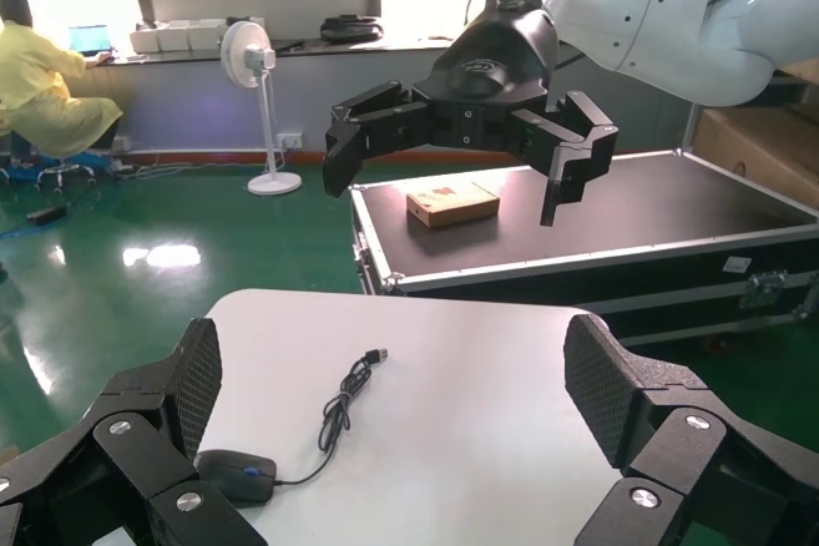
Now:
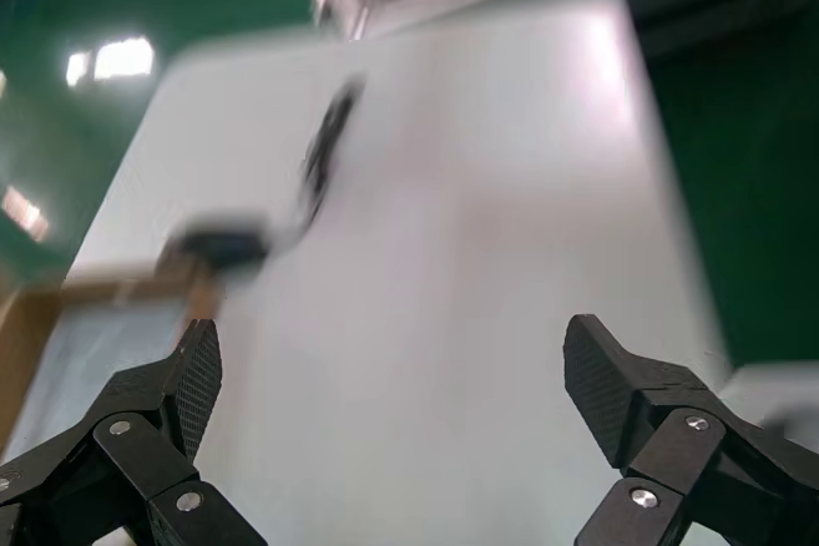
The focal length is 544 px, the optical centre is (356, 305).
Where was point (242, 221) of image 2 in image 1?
[257, 453]
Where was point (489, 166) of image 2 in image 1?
[492, 445]
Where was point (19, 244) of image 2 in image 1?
[23, 407]
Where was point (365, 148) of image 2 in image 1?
[382, 406]
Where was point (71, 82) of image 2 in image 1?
[124, 271]
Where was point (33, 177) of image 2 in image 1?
[61, 345]
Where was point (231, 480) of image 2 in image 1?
out of view
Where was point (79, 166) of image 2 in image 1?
[106, 344]
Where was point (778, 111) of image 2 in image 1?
[766, 413]
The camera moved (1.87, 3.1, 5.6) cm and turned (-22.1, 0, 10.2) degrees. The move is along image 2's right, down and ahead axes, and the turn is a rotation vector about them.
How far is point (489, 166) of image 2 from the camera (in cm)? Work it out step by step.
Same point in image 1: (492, 445)
Lens distortion: small
Corrected for the turn = (492, 445) rotated by (22.1, 0, -10.2) degrees = (494, 207)
Shift in y = 207 − 166 = 41 px
Pixels from centre = 207 − 305 = -98 px
Depth = (focal length × move down − pixels from centre × move ahead) / shift = (544 × 3.1 − (-98) × 5.6) / 41 = (1686.4 − (-548.8)) / 41 = 2235.2 / 41 = 54.5 cm
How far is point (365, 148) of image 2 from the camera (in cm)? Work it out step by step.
Same point in image 1: (382, 406)
Lens distortion: small
Corrected for the turn = (382, 406) rotated by (22.1, 0, -10.2) degrees = (381, 188)
Shift in y = 188 − 148 = 40 px
Pixels from centre = 188 − 305 = -117 px
Depth = (focal length × move down − pixels from centre × move ahead) / shift = (544 × 3.1 − (-117) × 5.6) / 40 = (1686.4 − (-655.2)) / 40 = 2341.6 / 40 = 58.5 cm
